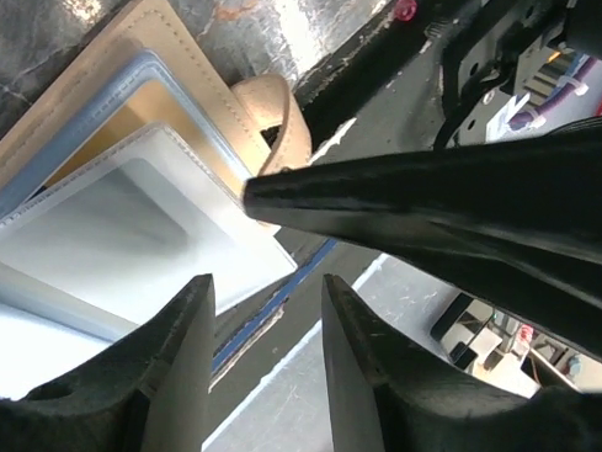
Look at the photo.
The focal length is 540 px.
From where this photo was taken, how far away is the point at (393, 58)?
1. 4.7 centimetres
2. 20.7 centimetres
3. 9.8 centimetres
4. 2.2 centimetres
2
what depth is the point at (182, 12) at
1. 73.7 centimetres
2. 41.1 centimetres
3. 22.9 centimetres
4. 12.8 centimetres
4
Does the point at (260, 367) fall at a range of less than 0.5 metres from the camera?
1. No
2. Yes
2
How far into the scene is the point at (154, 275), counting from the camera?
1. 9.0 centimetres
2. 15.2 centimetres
2
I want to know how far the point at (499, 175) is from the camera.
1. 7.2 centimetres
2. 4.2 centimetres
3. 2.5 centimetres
1
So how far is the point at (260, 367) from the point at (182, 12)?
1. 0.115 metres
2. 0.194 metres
2
